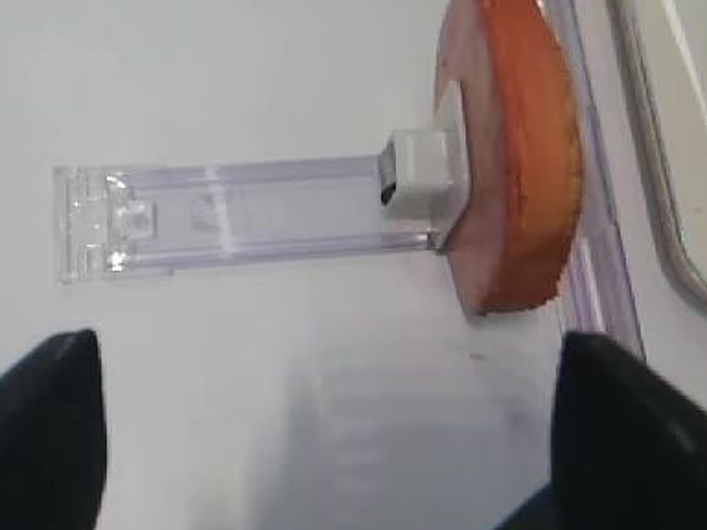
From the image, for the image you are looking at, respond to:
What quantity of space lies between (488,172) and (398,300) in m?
0.078

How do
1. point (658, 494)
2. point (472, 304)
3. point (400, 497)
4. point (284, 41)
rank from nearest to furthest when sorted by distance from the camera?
point (658, 494)
point (472, 304)
point (400, 497)
point (284, 41)

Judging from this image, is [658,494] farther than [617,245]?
No

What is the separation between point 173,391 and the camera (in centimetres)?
29.0

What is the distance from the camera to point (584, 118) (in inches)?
12.52

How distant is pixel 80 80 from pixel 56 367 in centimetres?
22.7

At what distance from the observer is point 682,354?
12.02 inches

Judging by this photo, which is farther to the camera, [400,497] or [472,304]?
[400,497]

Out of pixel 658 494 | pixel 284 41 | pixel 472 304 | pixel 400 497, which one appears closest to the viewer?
pixel 658 494

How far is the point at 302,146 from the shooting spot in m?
0.310

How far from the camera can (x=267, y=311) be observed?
29.7 cm

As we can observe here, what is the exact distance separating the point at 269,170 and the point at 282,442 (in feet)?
0.292

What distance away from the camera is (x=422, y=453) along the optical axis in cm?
29.2

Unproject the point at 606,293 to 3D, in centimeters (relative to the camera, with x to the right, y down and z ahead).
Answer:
(8.4, 0.9, 30.5)

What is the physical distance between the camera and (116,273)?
0.296 meters

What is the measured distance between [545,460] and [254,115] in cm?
14.8

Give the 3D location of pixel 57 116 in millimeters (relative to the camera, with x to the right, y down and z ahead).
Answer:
(-102, -51, 305)

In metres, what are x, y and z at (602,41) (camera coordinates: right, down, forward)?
(0.091, -0.081, 0.326)

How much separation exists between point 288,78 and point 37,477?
0.236 metres

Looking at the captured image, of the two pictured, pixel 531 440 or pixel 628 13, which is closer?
pixel 531 440

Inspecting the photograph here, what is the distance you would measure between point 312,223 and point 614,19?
5.35 inches

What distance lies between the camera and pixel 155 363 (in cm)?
29.1

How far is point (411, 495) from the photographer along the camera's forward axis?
28.9cm
